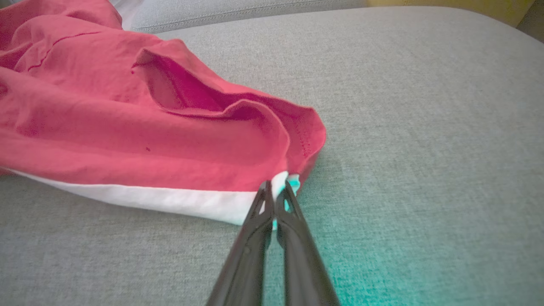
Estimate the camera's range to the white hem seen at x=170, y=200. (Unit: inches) about 4.3 in
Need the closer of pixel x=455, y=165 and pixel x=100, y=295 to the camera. pixel x=100, y=295
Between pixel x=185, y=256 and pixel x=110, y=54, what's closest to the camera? pixel x=185, y=256
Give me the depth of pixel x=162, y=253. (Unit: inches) about 4.1 in
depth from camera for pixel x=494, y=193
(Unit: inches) about 4.3 in
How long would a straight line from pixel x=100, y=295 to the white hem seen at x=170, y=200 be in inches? about 2.1 in
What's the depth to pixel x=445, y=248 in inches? about 3.8 in
